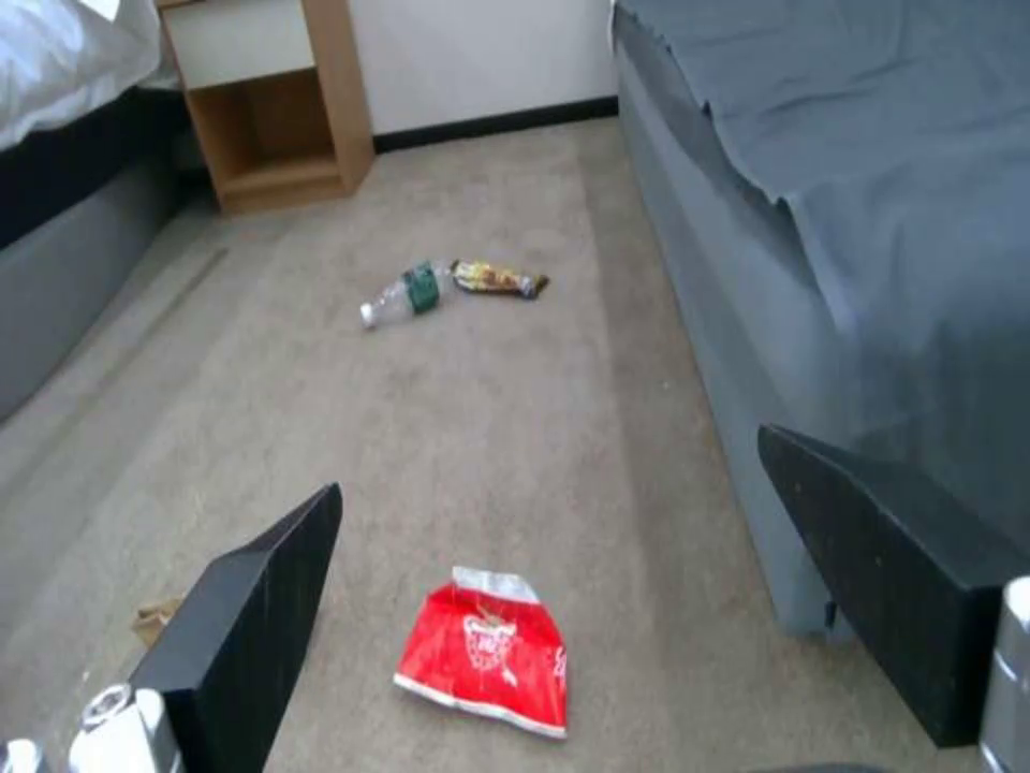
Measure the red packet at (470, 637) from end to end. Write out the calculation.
True size ≈ 15.0 cm
Edges: (415, 621), (566, 666)
Size in the image = √((566 - 415)² + (666 - 621)²) = 158 px
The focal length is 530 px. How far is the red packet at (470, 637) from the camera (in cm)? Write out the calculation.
Depth = focal length · true size / size in the image = 530 · 15.0 / 158 = 50.3 cm
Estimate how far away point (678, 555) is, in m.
0.574
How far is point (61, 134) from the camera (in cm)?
110.8
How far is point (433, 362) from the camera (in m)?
0.889
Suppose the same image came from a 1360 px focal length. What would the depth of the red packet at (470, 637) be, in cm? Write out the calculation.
Depth = focal length · true size / size in the image = 1360 · 15.0 / 158 = 129.1 cm
